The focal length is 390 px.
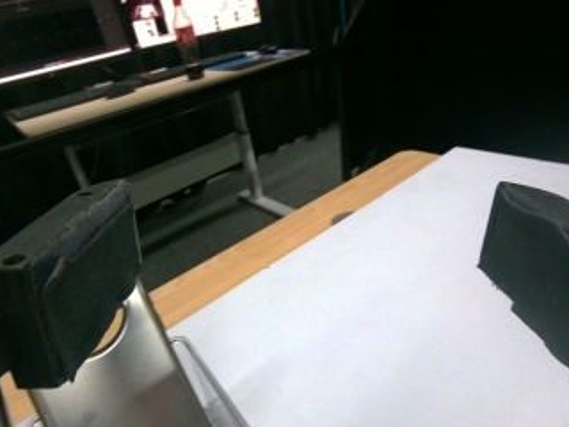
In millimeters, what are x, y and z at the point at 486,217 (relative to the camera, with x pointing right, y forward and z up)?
(232, 443, -5)

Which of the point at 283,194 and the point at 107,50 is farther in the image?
the point at 283,194

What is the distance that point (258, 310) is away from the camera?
0.377 m

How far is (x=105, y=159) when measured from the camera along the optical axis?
1832 millimetres

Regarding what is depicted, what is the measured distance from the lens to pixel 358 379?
0.292 metres

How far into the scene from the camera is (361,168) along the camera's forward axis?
163.5cm

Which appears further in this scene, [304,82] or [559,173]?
[304,82]

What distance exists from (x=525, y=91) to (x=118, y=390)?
127.1cm

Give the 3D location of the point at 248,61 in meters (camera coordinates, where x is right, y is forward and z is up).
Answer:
(-0.135, 1.427, 0.563)

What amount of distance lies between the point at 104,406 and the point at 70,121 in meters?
0.999

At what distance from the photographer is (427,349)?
1.002ft

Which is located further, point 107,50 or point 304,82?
point 304,82

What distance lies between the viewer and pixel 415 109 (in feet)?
4.899

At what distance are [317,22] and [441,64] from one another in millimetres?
1339

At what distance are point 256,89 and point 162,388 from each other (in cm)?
227.0

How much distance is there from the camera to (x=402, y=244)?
16.91 inches

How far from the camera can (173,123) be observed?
6.655 ft

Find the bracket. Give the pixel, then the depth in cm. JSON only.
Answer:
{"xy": [128, 374], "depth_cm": 23.7}
